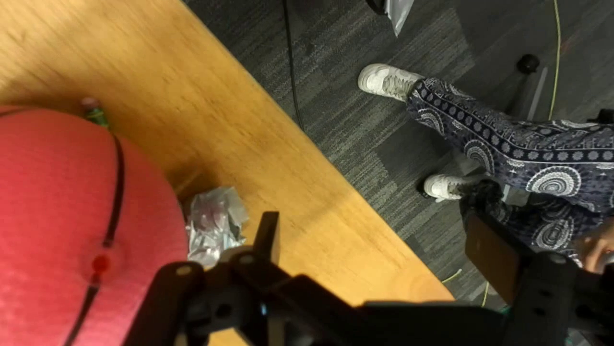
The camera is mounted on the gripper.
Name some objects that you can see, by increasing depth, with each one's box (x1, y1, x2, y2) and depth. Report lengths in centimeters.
red rubber ball: [0, 106, 187, 346], 10.9 cm
green pencil: [81, 97, 109, 129], 17.5 cm
crumpled silver wrapper: [186, 187, 248, 268], 20.0 cm
white sneaker: [357, 63, 424, 102], 117.5 cm
white sneaker: [424, 174, 486, 203], 135.9 cm

